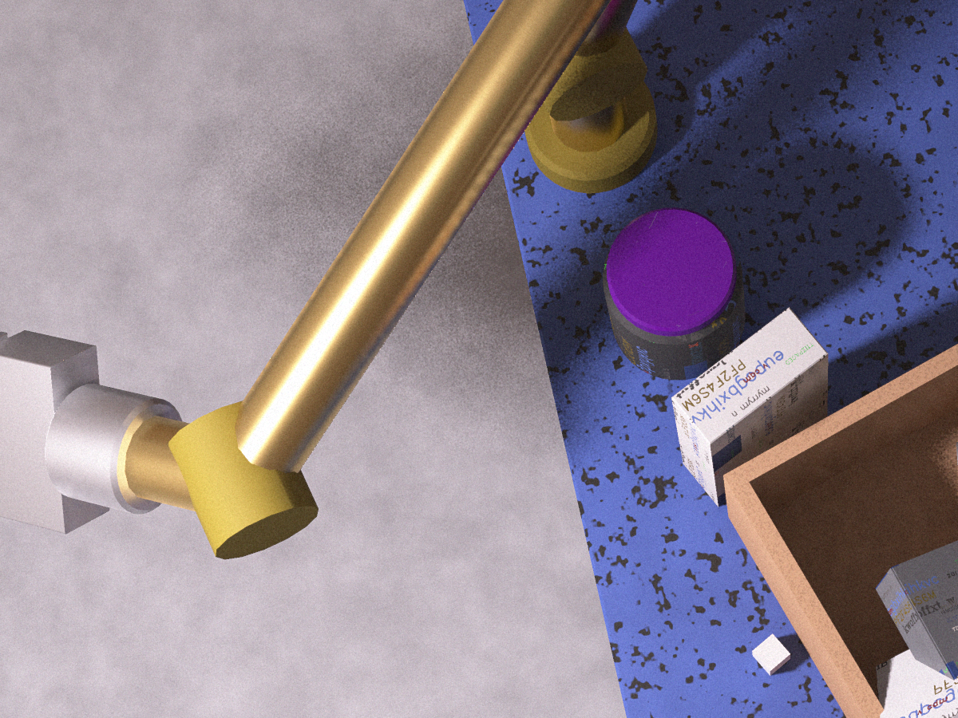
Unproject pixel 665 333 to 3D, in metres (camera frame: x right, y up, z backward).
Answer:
(0.116, 0.016, -1.989)

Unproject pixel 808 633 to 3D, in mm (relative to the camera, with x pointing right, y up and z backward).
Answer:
(203, -169, -1965)

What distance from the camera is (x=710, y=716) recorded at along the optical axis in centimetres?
203.0

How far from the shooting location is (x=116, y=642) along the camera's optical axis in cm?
284.9

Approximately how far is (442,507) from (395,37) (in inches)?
17.82

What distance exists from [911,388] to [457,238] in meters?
1.015

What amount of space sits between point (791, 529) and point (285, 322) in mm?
949

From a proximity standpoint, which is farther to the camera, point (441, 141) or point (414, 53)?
point (414, 53)

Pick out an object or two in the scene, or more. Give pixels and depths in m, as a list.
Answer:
- block [771,654]: 2.019 m
- box [751,401]: 1.902 m

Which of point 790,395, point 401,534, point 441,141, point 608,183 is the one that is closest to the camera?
point 441,141

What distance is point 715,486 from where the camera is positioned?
2.006 m

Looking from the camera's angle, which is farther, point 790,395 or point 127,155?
point 127,155

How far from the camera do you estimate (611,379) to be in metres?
2.095

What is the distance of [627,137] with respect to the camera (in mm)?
2101

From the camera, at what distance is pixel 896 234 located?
2101 millimetres

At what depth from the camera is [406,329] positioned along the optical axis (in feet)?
9.507

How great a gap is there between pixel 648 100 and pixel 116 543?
946 mm

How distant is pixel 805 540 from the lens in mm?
2050
